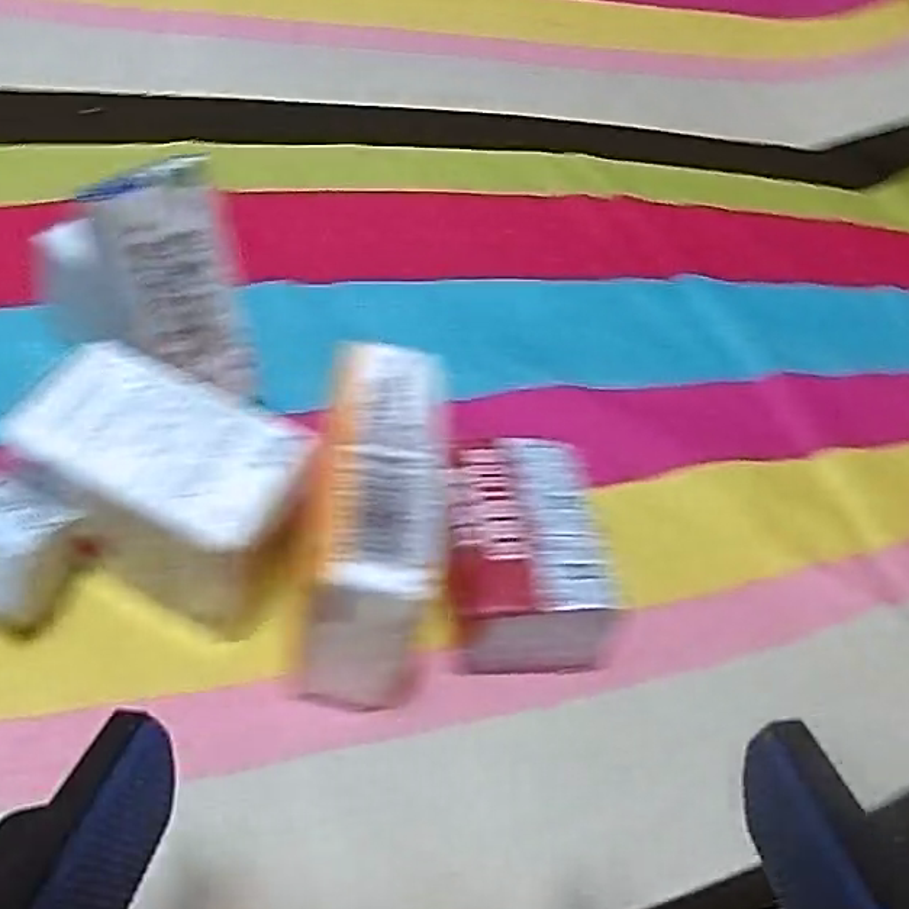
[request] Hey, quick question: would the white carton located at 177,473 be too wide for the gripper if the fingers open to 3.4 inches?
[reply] no
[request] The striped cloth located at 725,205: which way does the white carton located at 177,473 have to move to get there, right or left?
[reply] right
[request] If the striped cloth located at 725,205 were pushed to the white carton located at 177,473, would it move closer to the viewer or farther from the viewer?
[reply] closer
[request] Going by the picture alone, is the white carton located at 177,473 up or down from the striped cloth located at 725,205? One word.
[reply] down
